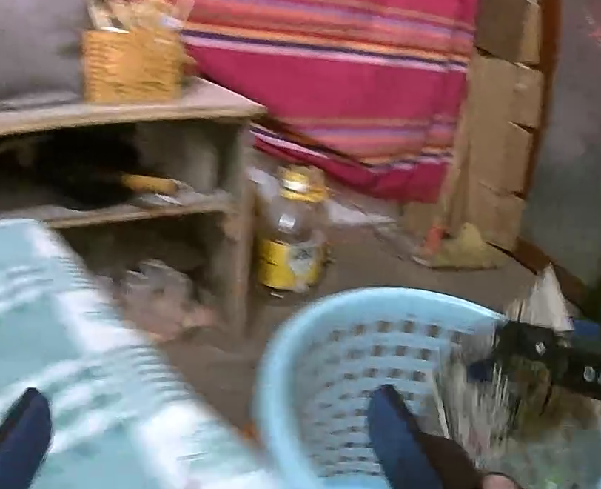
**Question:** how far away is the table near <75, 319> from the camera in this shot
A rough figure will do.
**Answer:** 1 ft

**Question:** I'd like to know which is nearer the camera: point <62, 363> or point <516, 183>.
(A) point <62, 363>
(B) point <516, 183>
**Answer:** (A) point <62, 363>

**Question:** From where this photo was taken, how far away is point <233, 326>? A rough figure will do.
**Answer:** 3 ft

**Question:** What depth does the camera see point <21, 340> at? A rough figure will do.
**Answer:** 1 ft

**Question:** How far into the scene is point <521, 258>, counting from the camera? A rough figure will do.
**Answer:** 5 ft

